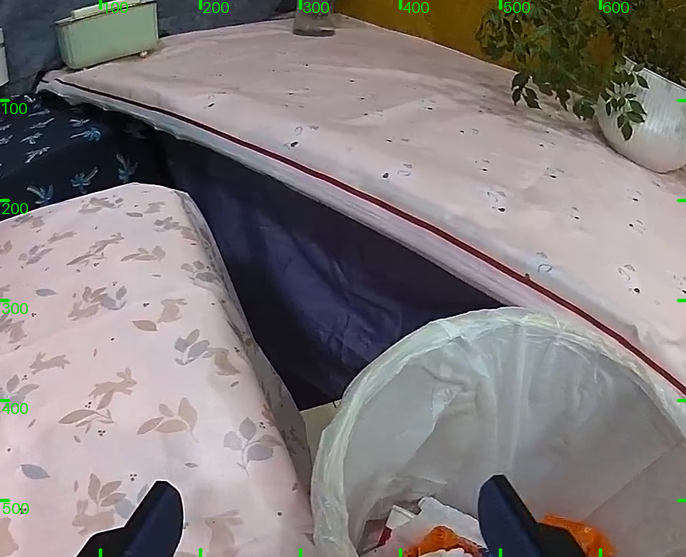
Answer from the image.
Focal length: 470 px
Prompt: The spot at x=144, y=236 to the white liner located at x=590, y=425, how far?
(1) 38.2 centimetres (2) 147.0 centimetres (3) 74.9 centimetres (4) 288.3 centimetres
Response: (1) 38.2 centimetres

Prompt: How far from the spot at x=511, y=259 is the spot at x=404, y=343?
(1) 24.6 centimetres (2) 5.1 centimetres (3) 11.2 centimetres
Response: (3) 11.2 centimetres

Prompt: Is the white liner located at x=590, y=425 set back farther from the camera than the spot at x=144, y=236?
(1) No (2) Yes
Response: (1) No

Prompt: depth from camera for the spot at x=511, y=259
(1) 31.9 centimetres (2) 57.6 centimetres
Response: (1) 31.9 centimetres

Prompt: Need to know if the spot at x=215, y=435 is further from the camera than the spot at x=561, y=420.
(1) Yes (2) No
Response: (2) No

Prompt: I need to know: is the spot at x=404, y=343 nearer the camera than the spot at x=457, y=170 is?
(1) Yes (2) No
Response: (1) Yes

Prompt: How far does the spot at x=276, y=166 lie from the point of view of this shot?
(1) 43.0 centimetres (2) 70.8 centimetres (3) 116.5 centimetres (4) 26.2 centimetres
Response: (1) 43.0 centimetres

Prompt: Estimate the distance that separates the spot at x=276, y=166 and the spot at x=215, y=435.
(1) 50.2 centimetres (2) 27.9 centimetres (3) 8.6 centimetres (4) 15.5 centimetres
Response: (2) 27.9 centimetres

